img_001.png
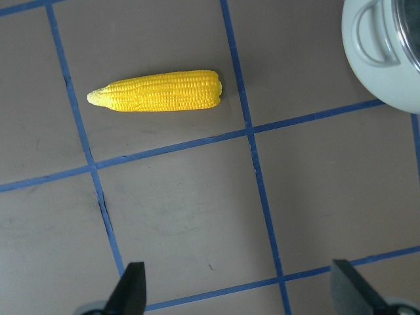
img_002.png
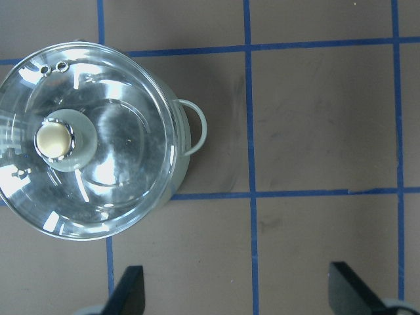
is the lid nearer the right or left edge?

left

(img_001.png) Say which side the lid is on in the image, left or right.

right

